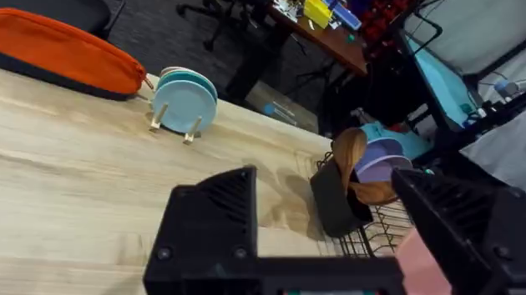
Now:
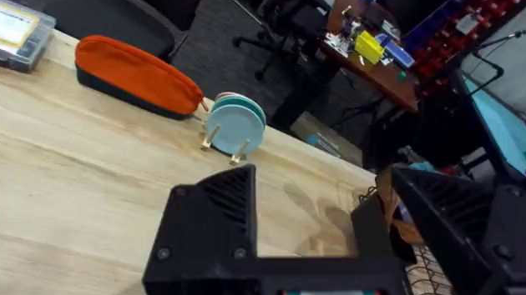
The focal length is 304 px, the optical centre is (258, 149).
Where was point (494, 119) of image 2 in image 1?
[435, 76]
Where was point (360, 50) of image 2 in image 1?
[309, 14]
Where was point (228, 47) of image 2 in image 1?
[172, 16]
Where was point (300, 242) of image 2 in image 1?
[264, 213]
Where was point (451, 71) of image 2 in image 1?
[395, 32]
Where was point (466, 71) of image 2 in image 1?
[408, 31]
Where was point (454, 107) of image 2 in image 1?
[399, 67]
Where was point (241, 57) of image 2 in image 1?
[187, 27]
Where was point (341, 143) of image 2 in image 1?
[297, 110]
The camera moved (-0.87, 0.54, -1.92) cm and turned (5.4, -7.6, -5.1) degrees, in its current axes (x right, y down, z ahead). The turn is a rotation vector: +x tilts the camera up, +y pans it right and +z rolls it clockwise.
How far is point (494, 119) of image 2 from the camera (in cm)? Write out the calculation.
Match in image 1: (435, 76)
Lens distortion: small
With the camera's turn undone = (435, 76) rotated by (-5.4, 7.6, 5.1) degrees = (495, 119)
Disparity in x = 495 - 494 = 1 px, too small to triangulate
Depth by eye ≈ 199.7 cm
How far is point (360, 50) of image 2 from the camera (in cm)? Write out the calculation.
Match in image 1: (309, 14)
Lens distortion: small
With the camera's turn undone = (309, 14) rotated by (-5.4, 7.6, 5.1) degrees = (360, 50)
Disparity in x = 360 - 360 = 0 px, too small to triangulate
Depth by eye ≈ 169.1 cm
